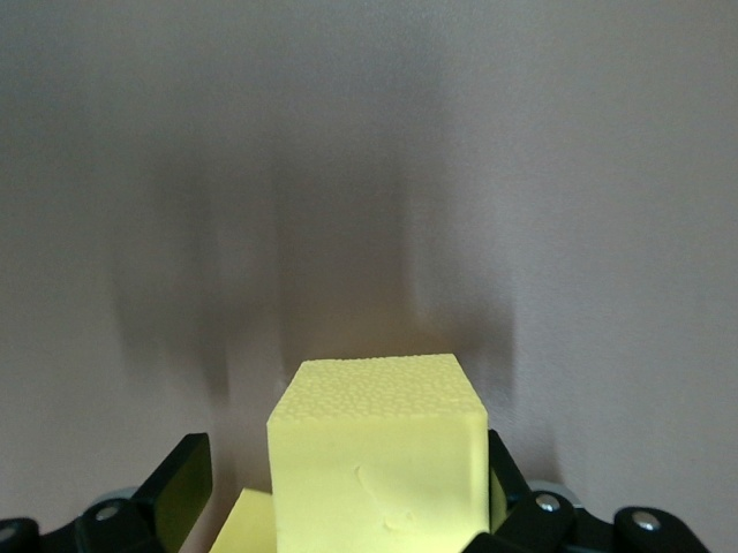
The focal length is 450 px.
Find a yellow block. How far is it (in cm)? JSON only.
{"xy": [377, 440], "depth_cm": 11.6}
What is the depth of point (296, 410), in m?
0.124
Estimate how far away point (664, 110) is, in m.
0.163
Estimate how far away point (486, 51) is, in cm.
16.3
